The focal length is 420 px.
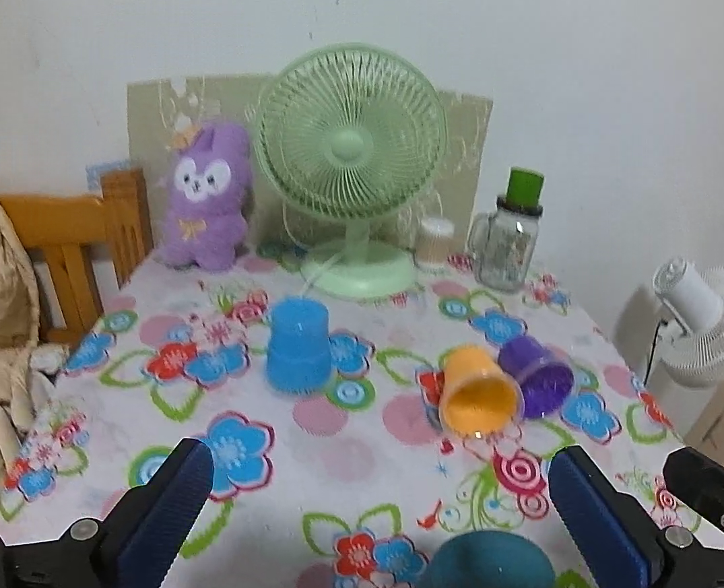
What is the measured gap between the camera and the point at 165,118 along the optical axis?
0.580 metres

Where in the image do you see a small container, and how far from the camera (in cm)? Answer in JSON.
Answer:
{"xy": [434, 242], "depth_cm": 64.7}

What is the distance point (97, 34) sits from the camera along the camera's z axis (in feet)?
1.580

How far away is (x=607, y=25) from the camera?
536 mm

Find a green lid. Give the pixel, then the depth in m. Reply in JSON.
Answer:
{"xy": [524, 188], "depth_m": 0.555}

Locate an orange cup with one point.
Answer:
(478, 390)

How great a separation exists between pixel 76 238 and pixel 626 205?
106.3 cm

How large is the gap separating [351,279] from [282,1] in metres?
0.448

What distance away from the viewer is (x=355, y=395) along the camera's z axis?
0.405 m

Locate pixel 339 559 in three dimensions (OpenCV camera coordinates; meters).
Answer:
(-0.018, 0.188, 0.252)

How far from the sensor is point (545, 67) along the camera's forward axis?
1.905 feet

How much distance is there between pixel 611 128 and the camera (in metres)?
0.635

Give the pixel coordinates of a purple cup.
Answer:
(535, 368)

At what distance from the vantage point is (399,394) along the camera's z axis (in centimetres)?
41.2

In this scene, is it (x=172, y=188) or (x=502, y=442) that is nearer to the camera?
(x=502, y=442)

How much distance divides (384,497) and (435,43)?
2.045 feet

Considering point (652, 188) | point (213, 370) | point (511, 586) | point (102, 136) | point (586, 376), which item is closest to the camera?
point (511, 586)

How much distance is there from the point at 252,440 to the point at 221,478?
48 mm

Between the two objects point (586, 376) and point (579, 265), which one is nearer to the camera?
point (586, 376)

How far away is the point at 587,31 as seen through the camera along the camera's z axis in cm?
54.5

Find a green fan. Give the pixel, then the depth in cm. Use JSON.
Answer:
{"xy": [350, 158], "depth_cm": 43.2}

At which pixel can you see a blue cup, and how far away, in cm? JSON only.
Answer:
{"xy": [298, 347], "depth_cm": 37.2}

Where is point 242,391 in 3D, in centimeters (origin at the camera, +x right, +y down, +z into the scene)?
(-12.1, 9.6, 39.4)
